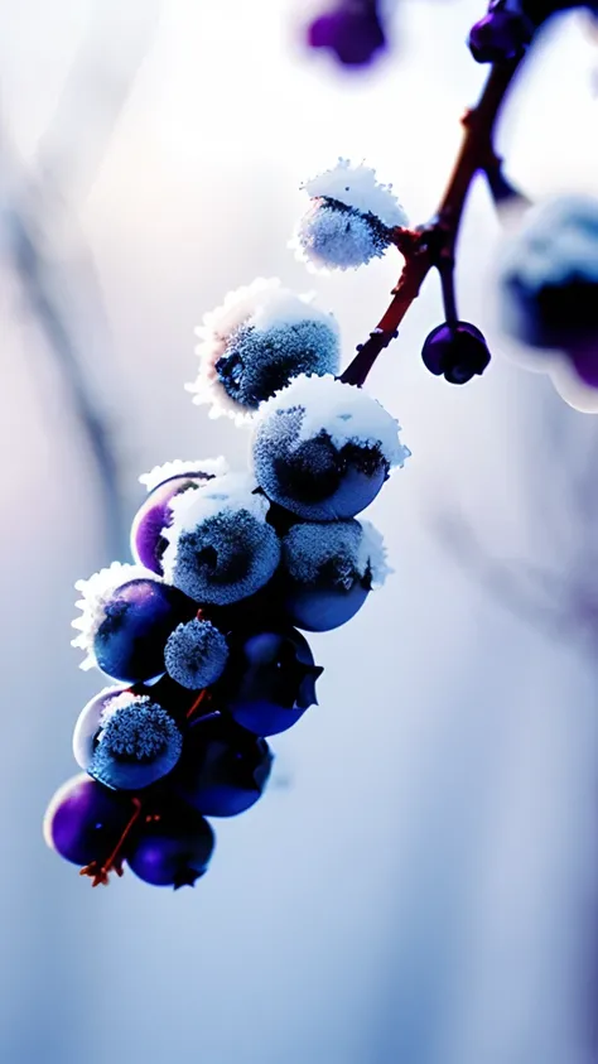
How long is the cluster of berries, as best you can tell? Give it in millimetres. 59mm.
Judging by the image, how wide do you think the cluster of berries is? Give it in millimetres. 22mm.
How far away from the viewer does the berry stem near x=442, y=224 sit? Give it in millimetres. 109mm.
How far is it from the purple berry near x=126, y=740 over to the cluster of berries near x=226, y=596? Give it in millimetres. 15mm.
